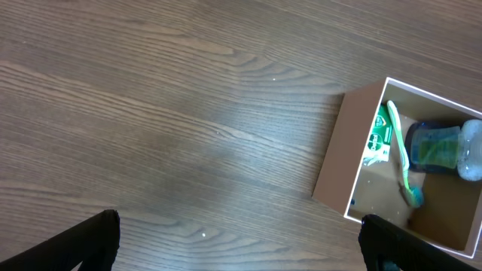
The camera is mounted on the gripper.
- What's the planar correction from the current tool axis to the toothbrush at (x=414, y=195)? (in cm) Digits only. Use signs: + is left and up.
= -28.5, -19.1
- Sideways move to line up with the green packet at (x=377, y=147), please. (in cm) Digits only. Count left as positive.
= -21.3
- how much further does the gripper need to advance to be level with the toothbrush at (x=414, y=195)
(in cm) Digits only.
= 24.5
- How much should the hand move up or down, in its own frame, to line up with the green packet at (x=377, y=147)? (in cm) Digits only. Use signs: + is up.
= -11.2
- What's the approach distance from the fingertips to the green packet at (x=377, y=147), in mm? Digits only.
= 264
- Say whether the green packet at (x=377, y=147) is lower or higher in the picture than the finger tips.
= higher
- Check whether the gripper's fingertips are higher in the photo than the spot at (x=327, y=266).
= yes
